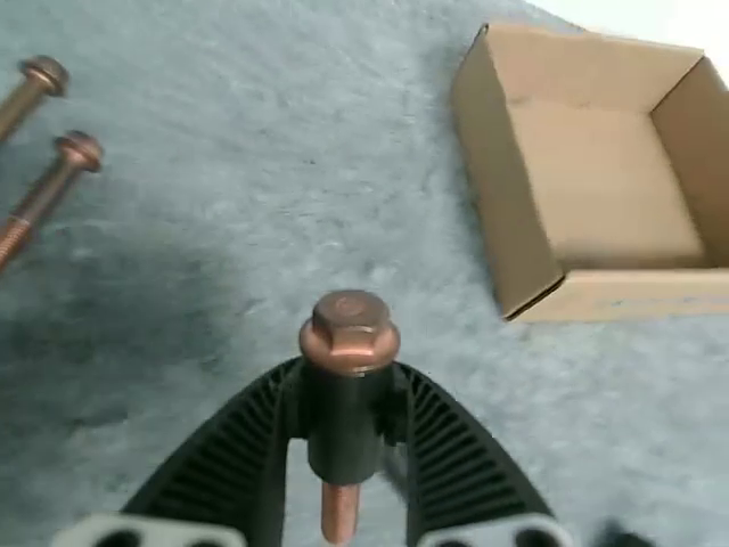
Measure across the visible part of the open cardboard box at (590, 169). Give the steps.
Physical span ≈ 16.3 cm
Endpoints: (590, 34), (590, 320)
Apparent span = 320 - 34 = 286 px
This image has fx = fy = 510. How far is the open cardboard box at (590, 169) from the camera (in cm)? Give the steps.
Distance = focal length × physical span / apparent span = 510 × 16.3 / 286 = 29.1 cm
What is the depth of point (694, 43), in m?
0.38
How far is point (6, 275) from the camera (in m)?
0.20
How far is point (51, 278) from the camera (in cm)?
20.8
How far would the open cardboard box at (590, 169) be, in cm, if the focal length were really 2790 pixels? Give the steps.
Distance = focal length × physical span / apparent span = 2790 × 16.3 / 286 = 159.0 cm
